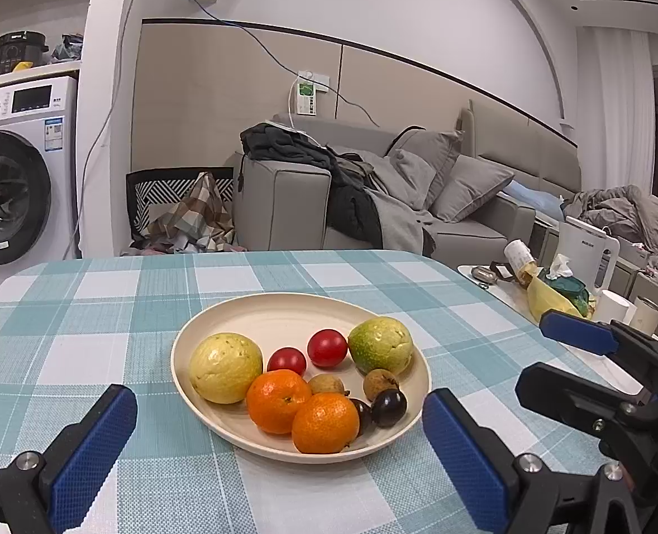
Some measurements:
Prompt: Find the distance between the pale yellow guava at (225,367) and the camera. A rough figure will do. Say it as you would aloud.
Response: Two hundred fourteen millimetres.

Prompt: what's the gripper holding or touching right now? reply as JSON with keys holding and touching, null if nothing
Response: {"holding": null, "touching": null}

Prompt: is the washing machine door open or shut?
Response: shut

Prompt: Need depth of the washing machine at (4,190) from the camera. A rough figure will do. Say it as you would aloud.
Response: Nine hundred fourteen millimetres.

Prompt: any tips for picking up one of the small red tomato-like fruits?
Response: Close the fingers gently around its sides, since it looks soft-skinned and could split or roll away.

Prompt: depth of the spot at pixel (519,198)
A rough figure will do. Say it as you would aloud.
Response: Two thousand one hundred eighteen millimetres.

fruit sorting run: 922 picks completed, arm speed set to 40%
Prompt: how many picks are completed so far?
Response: 922 picks

